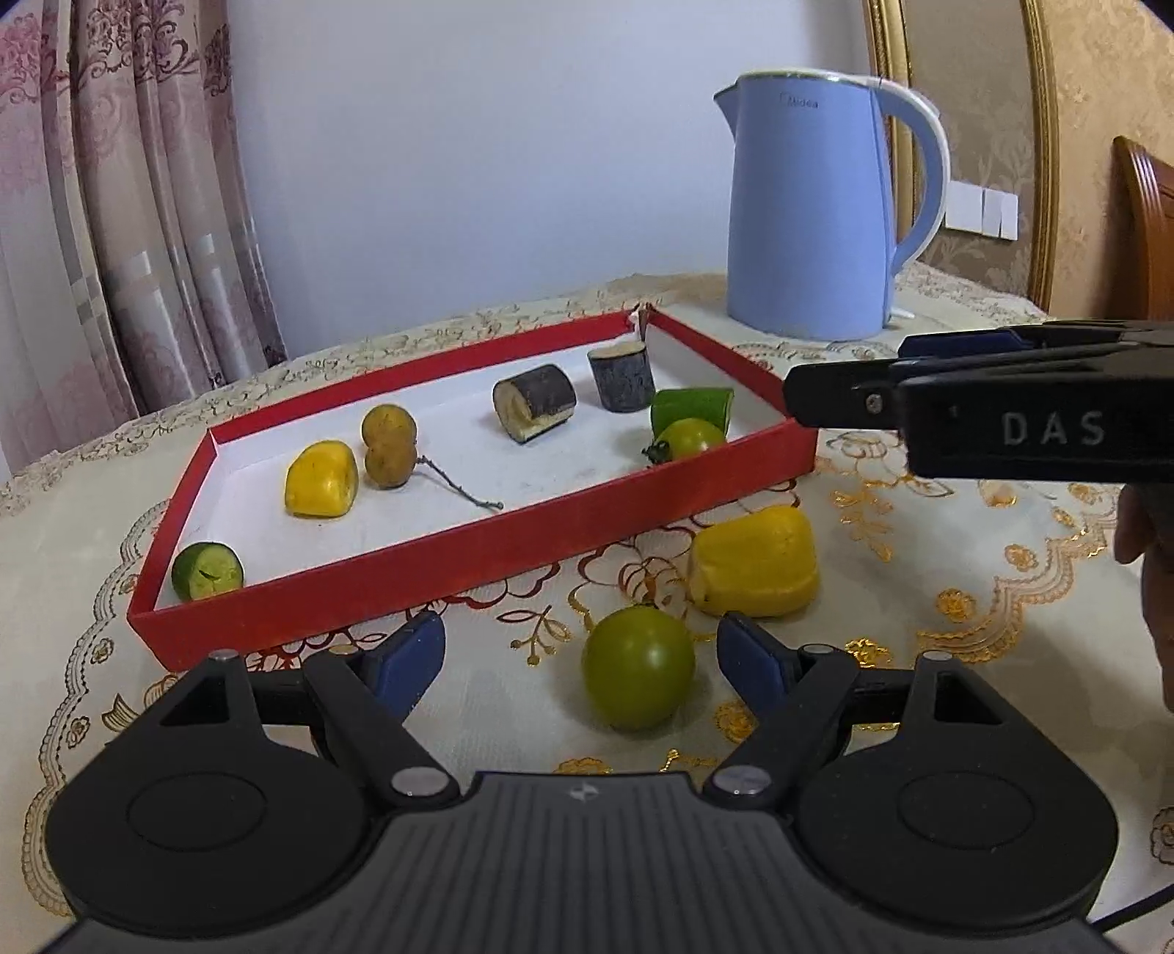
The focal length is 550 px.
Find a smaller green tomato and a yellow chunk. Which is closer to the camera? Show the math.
Smaller green tomato: at (690, 435), depth ≈ 22.8 cm
Yellow chunk: at (752, 564), depth ≈ 18.1 cm
Compare the depths: 18.1 < 22.8
Closer to the camera: yellow chunk
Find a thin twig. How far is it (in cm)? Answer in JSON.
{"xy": [462, 492], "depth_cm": 26.3}
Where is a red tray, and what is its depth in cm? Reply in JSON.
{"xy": [454, 551], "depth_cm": 19.5}
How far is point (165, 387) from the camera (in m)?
0.673
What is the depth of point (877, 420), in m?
0.128
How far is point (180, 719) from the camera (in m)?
0.069
